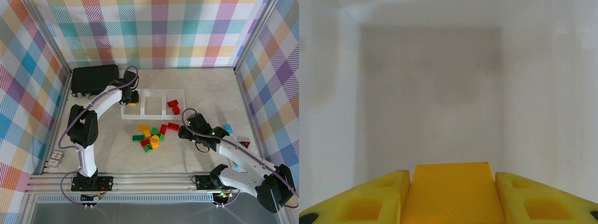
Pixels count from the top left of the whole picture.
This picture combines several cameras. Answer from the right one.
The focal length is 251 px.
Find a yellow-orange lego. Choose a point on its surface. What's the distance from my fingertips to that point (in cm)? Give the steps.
Where the fingertips would meet: at (453, 186), depth: about 9.3 cm
Yellow-orange lego: at (451, 196), depth: about 7.1 cm
Ahead = object depth - fingertip depth = 7.1 - 9.3 = -2.2 cm
Right of the fingertips: about -0.1 cm
Down from the fingertips: about -0.5 cm
Straight-line distance = sqrt(ahead^2 + right^2 + down^2) = sqrt((-2.2)^2 + (-0.1)^2 + (-0.5)^2) = 2.3 cm
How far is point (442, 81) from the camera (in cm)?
17.9
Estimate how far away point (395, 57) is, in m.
0.174
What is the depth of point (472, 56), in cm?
18.0
